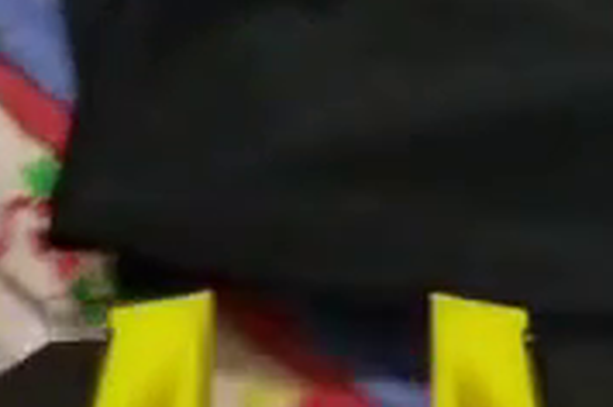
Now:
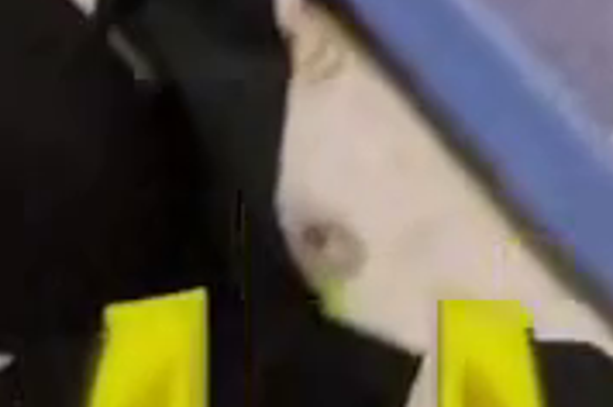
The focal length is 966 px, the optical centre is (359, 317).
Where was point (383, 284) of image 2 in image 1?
out of view
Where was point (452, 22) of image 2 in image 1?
out of view
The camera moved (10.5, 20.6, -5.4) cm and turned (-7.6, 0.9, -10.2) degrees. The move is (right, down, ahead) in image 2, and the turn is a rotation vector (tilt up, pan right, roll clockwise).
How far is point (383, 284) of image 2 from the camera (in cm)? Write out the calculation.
Same point in image 1: out of view, so can't triangulate
Depth ≈ 25.4 cm
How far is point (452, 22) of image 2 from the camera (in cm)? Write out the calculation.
Same point in image 1: out of view, so can't triangulate
Depth ≈ 27.2 cm
